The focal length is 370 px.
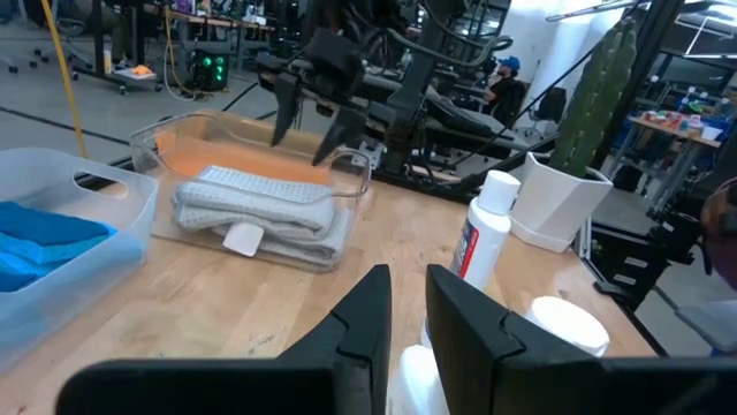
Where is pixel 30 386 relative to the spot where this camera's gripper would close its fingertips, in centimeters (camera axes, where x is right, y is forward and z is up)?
(-23.2, 13.1, -9.5)

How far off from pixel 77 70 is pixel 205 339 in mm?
4720

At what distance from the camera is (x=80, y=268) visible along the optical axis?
286 mm

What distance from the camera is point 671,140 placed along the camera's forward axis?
3.774 m

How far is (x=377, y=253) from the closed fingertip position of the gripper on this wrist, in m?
0.394

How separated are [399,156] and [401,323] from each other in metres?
0.440

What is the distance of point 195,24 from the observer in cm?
440.9

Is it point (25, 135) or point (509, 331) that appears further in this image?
point (25, 135)

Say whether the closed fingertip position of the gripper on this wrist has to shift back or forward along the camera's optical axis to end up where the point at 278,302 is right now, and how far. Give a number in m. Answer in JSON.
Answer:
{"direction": "forward", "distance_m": 0.259}

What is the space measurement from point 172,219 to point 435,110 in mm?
945

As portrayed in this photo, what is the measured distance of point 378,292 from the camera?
0.279 ft

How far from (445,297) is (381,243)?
0.443m

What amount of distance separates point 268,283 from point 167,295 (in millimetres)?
95

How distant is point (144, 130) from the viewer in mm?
523

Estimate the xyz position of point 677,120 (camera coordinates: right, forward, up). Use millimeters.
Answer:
(2978, 3588, 890)

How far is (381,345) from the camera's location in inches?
2.64

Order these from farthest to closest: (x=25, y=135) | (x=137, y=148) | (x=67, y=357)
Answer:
(x=25, y=135) → (x=137, y=148) → (x=67, y=357)

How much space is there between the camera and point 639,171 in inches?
166.77

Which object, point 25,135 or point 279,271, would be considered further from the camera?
point 25,135

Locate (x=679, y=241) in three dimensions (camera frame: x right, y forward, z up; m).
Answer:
(0.618, 0.739, -0.059)

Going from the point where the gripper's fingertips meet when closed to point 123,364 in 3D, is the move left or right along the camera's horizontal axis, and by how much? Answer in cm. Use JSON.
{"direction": "left", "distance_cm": 3.4}

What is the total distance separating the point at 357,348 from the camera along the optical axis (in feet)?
0.197

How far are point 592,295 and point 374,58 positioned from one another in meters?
0.460

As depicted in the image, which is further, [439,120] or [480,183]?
[439,120]

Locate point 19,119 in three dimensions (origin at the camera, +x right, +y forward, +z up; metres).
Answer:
(-2.490, 2.607, 0.654)

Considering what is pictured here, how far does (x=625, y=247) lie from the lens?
0.748 meters

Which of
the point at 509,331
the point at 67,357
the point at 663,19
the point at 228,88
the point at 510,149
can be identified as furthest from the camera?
the point at 228,88
